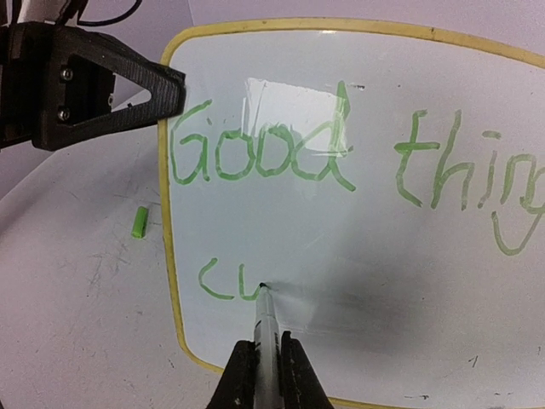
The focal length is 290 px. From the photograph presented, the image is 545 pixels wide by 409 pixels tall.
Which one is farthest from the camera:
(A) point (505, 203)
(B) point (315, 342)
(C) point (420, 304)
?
(B) point (315, 342)

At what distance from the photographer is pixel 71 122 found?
0.426 ft

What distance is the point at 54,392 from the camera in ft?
0.61

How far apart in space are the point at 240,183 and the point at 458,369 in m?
0.16

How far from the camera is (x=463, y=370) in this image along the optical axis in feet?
0.40

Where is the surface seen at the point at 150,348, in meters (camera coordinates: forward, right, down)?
(0.219, -0.099, 0.125)

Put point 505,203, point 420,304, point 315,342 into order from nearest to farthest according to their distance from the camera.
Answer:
point 505,203 < point 420,304 < point 315,342

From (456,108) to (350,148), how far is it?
1.89 inches

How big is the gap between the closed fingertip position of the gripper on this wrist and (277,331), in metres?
0.01

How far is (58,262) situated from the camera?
0.972 feet

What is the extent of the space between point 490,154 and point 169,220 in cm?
15.9

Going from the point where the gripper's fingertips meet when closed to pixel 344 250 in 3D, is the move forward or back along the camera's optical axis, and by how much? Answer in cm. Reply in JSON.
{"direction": "forward", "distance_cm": 3.4}

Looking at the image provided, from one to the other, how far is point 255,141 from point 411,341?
12.7 cm

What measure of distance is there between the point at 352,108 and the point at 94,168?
1.464ft

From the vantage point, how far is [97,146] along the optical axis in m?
0.48

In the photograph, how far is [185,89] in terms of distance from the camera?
0.13m

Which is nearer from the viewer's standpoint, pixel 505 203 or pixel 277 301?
pixel 505 203

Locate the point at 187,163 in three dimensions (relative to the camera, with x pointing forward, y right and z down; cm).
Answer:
(14.1, -3.8, -2.0)

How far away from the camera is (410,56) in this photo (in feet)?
0.32

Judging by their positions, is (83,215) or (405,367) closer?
(405,367)

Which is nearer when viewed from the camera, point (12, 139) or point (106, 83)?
point (12, 139)

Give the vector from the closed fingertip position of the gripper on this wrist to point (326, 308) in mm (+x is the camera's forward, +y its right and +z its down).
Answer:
(45, 29, 1)

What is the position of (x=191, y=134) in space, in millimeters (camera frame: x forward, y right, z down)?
(137, -36, -34)

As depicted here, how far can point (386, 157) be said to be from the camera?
0.11 m

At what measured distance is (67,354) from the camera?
0.21 m

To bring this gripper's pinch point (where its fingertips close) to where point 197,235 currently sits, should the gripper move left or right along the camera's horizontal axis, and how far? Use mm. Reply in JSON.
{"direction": "left", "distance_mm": 37}

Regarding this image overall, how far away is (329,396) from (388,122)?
0.16 metres
